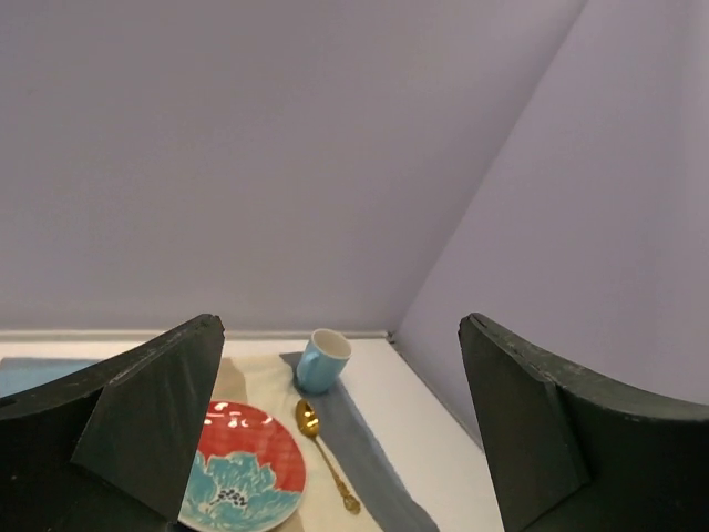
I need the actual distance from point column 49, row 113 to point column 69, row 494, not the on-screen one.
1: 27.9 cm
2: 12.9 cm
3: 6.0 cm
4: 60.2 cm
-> 4
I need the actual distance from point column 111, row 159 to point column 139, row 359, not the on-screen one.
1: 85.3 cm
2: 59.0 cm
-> 2
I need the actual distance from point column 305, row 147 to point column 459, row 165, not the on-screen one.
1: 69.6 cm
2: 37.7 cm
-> 2
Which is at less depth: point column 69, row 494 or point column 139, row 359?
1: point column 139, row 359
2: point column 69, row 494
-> 2
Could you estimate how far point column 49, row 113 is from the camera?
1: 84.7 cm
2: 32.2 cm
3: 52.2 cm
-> 3
